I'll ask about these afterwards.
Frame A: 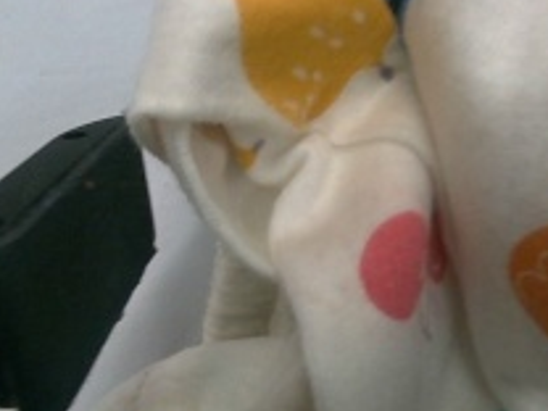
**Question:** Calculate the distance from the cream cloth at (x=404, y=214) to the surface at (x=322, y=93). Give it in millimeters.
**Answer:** 23

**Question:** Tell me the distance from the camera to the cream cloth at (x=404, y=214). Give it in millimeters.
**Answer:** 78

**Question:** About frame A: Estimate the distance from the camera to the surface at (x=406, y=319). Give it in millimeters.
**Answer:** 74

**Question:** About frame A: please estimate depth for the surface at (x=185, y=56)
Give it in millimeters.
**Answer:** 71

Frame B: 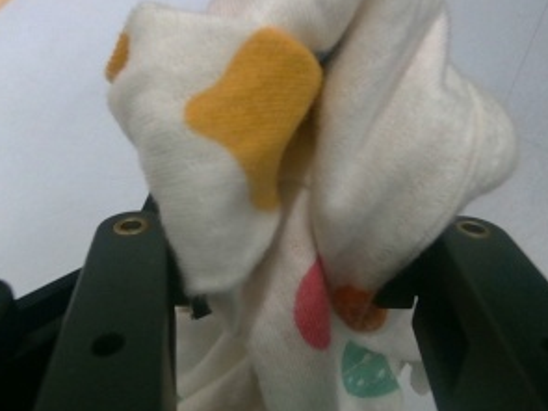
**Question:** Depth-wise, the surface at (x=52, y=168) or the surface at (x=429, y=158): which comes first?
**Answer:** surface at (x=429, y=158)

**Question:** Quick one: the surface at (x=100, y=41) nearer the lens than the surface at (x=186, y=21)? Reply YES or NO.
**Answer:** NO.

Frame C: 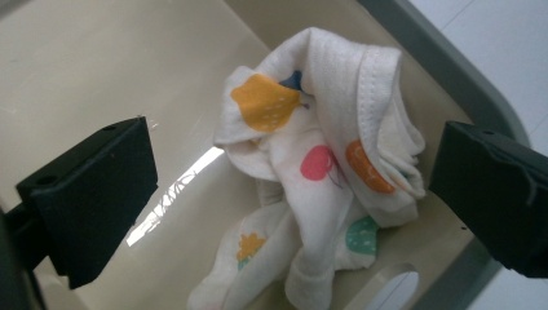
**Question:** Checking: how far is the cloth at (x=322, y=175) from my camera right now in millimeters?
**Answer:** 108

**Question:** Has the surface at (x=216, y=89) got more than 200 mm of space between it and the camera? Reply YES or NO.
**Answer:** NO.

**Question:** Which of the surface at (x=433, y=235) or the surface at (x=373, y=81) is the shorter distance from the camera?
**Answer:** surface at (x=373, y=81)

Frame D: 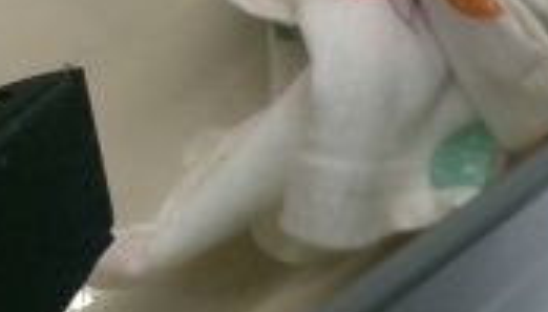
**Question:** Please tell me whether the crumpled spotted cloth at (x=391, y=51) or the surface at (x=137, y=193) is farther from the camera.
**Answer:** surface at (x=137, y=193)

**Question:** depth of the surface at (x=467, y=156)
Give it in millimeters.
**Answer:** 146

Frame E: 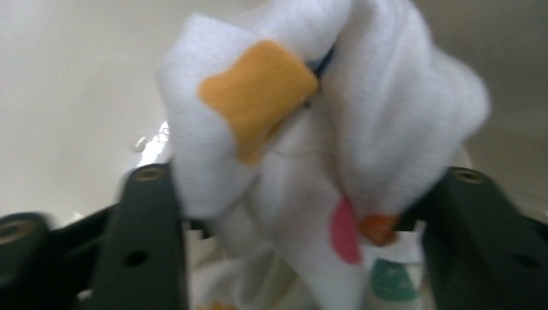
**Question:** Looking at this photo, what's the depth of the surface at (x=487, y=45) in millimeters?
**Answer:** 116

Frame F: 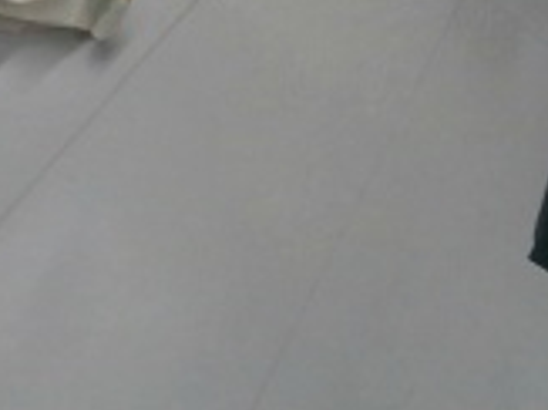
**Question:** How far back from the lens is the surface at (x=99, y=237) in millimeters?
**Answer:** 218

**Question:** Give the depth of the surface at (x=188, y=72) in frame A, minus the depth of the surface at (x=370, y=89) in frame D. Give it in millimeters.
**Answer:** -57

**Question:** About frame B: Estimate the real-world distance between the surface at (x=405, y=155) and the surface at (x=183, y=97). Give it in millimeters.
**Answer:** 41

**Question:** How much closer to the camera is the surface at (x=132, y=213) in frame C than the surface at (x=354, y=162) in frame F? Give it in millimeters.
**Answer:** 201

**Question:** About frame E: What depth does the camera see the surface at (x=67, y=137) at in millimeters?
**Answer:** 107

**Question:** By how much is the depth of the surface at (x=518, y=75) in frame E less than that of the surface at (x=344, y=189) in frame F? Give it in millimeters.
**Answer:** 152

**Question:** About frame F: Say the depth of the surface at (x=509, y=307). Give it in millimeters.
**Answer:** 279

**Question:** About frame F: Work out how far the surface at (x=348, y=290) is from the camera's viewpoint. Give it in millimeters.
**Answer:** 251

